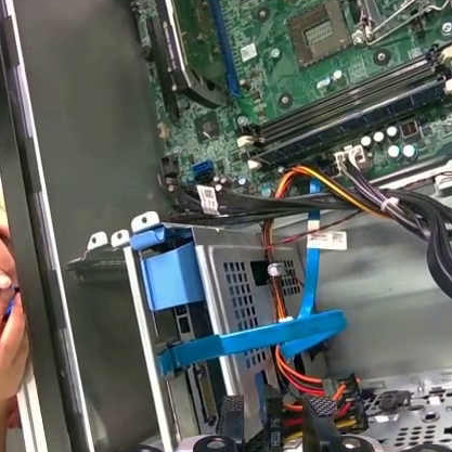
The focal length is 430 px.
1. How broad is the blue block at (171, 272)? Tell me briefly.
The blue block at (171, 272) is roughly 2.7 cm across.
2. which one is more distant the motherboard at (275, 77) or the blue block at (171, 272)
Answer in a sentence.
Seen from the camera, of the motherboard at (275, 77) and the blue block at (171, 272) the further one is the motherboard.
